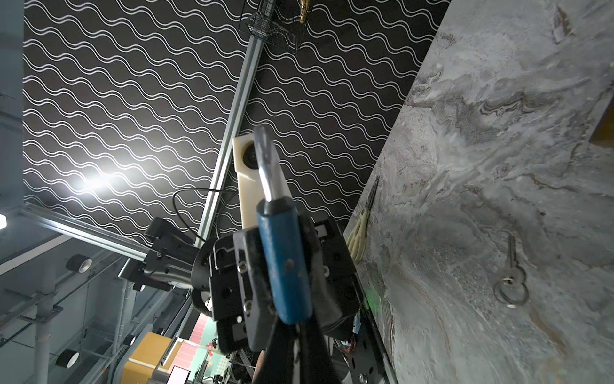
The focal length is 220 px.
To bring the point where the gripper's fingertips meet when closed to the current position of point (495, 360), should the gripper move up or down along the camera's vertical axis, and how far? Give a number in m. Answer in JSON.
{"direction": "down", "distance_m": 0.087}

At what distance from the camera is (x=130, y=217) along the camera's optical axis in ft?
2.16

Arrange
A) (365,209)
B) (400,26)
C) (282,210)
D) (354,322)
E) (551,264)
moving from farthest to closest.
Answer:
(400,26) > (365,209) > (354,322) > (551,264) > (282,210)

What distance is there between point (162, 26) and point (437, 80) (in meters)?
0.64

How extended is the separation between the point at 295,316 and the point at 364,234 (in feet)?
1.44

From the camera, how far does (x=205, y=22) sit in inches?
20.89

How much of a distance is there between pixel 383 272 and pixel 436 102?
300mm

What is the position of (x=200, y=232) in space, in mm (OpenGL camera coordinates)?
(-286, -126, -640)

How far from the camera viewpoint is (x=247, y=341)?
0.13 meters

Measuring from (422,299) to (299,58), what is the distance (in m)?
0.55

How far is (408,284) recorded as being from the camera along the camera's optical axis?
0.31 m

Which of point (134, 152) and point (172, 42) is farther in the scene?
point (134, 152)

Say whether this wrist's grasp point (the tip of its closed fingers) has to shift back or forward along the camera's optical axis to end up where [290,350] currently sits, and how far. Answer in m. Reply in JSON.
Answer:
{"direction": "back", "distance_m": 0.029}

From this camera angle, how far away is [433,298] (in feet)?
0.85

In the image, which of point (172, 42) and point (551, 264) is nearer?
point (551, 264)

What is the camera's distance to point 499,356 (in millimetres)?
180

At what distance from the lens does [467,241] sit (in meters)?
0.24

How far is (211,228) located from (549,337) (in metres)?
0.67

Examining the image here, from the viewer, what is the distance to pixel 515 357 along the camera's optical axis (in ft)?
0.56

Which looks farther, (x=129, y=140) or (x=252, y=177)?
(x=129, y=140)

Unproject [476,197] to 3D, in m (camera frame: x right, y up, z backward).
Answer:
(0.209, -0.012, -0.248)

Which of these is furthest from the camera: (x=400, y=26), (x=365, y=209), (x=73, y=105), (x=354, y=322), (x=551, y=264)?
(x=73, y=105)

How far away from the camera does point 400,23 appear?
53.4 centimetres

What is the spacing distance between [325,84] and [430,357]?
548mm

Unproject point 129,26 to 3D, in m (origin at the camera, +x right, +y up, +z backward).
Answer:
(-0.413, 0.373, -0.531)

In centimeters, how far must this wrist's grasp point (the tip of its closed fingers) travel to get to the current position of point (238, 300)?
6.6

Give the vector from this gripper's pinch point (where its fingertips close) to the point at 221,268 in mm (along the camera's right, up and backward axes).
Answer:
(-50, -1, -51)
